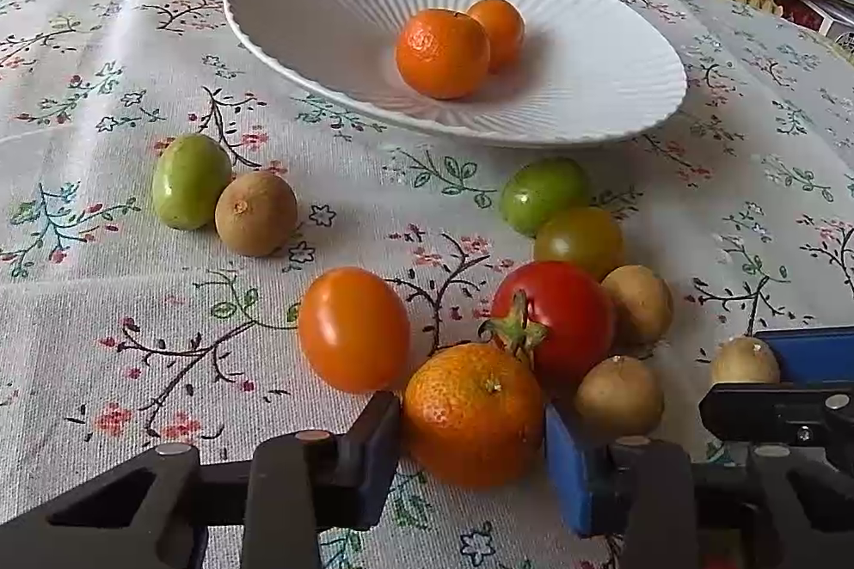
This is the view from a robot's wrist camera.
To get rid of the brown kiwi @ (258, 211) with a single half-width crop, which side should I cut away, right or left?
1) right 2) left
2
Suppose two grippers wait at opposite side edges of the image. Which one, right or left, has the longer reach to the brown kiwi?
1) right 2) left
1
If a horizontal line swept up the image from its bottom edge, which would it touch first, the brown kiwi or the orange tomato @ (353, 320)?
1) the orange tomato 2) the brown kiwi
1
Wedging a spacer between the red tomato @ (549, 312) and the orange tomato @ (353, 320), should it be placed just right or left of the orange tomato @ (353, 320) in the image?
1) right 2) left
1
